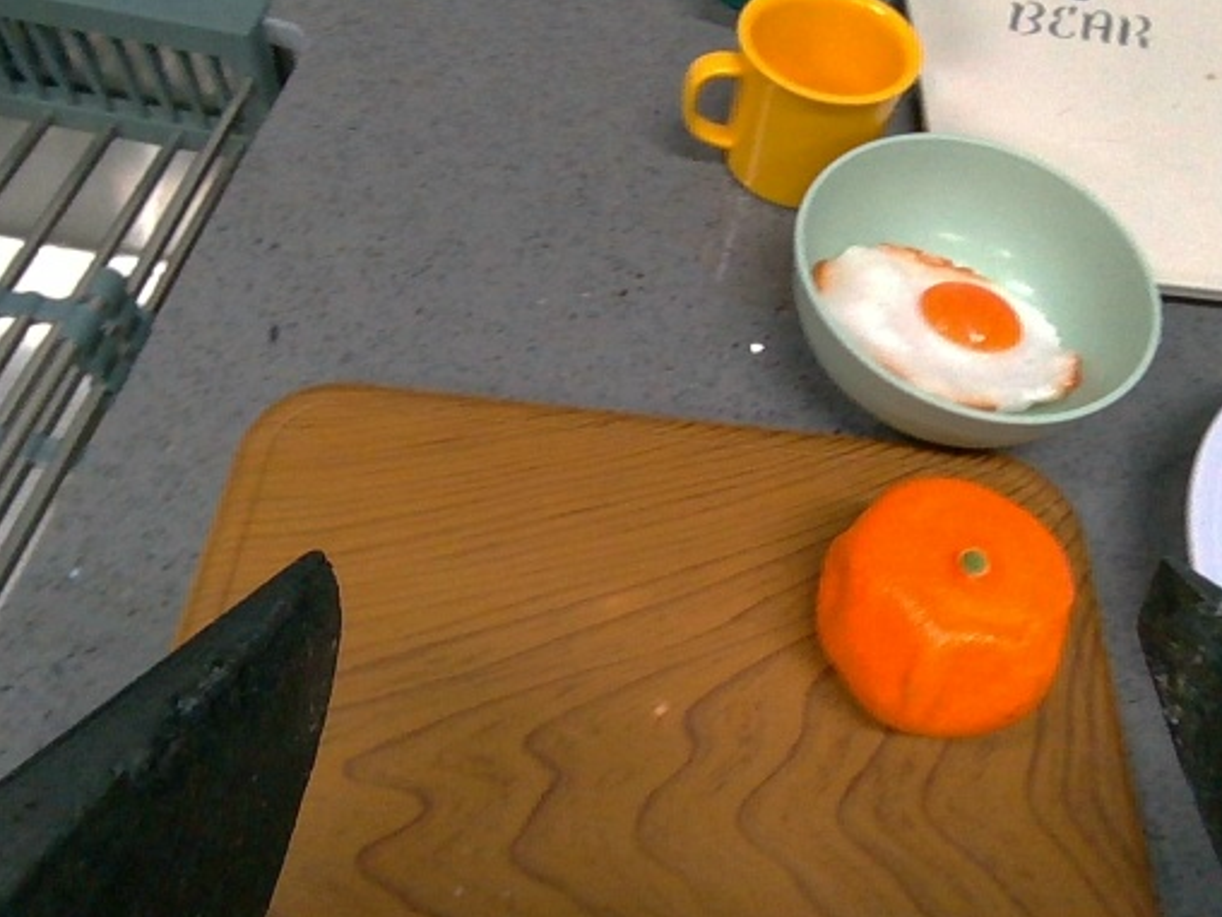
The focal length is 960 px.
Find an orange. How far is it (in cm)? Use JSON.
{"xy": [946, 588], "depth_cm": 25.9}
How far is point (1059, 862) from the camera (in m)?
0.281
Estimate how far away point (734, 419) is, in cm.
36.3
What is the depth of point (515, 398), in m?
0.359
